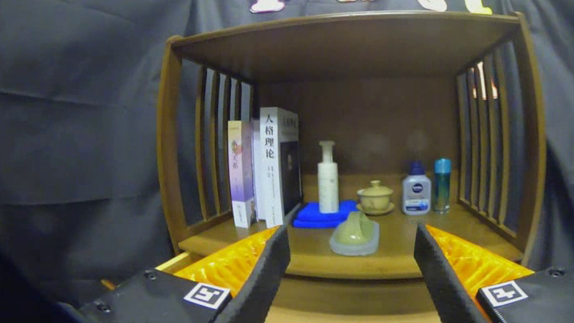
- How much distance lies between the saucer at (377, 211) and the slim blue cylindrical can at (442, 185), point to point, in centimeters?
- Approximately 15.3 cm
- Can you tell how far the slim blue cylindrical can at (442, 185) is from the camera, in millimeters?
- Approximately 481 mm
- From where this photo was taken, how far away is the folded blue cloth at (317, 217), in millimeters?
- Approximately 506 mm
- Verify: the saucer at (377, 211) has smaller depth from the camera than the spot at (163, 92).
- No
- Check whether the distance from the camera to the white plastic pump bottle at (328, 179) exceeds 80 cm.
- No
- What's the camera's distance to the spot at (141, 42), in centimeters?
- Approximately 81.8 cm
